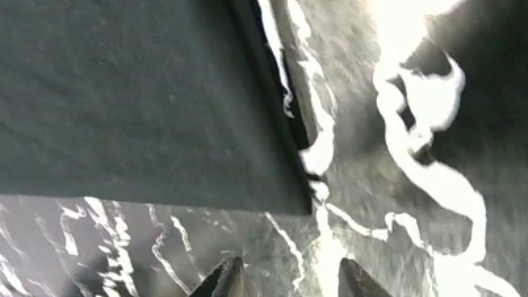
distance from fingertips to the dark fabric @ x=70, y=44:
11 cm.
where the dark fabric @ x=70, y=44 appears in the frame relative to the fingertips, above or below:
Above.
